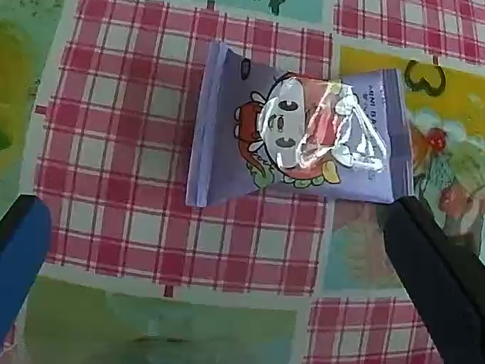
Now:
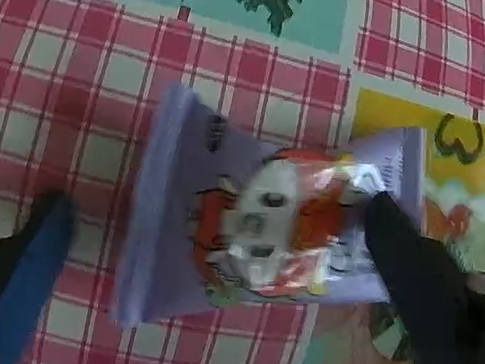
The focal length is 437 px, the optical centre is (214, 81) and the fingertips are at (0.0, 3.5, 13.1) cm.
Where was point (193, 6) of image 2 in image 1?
out of view
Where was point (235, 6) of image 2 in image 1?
out of view
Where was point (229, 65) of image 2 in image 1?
[246, 36]
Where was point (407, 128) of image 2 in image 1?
[386, 70]
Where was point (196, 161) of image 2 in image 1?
[234, 87]
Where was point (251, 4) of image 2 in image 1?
out of view
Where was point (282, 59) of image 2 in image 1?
[282, 30]
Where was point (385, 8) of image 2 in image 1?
out of view
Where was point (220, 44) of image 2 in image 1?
[238, 23]
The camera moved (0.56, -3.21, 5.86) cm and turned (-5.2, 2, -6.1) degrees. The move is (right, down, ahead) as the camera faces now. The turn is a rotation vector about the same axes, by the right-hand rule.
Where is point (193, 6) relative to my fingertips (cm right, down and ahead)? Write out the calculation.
Same point in image 1: out of view, so can't triangulate
Estimated depth ≈ 14.1 cm
Right of the camera = (x - centre x) × depth / focal length = (193 - 214) × 14.1 / 437 = -0.7 cm
Down from the camera = (y - centre y) × depth / focal length = (6 - 81) × 14.1 / 437 = -2.4 cm
Offset = (right, down, depth) - fingertips = (-0.7, -2.4, 14.1) - (0.0, 3.5, 13.1) = (-0.7, -5.9, 1.0) cm
Between the fingers? no
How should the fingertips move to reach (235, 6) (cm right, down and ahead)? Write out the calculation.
Same point in image 1: out of view, so can't triangulate
Estimated depth ≈ 14.4 cm
Right of the camera = (x - centre x) × depth / focal length = (235 - 214) × 14.4 / 437 = 0.7 cm
Down from the camera = (y - centre y) × depth / focal length = (6 - 81) × 14.4 / 437 = -2.5 cm
Offset = (right, down, depth) - fingertips = (0.7, -2.5, 14.4) - (0.0, 3.5, 13.1) = (0.7, -6.0, 1.3) cm
Between the fingers? no
